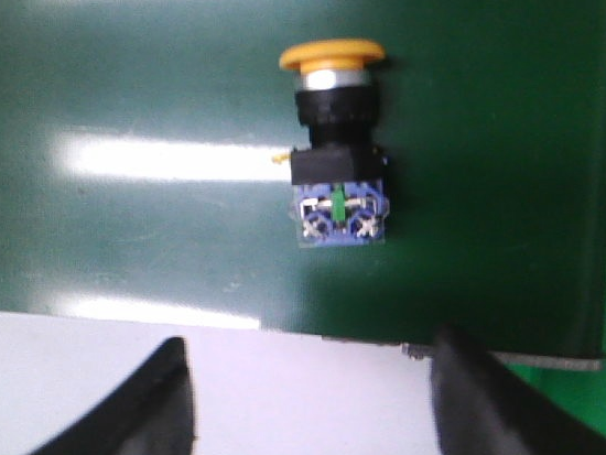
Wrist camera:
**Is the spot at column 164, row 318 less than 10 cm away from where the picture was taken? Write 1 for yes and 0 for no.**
0

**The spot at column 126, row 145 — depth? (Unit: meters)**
0.23 m

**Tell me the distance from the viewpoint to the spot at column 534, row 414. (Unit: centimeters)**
8 cm

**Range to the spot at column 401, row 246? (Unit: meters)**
0.22 m

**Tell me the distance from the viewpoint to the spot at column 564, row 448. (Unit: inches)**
3 in

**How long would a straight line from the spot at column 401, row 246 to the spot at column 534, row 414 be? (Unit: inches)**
6 in

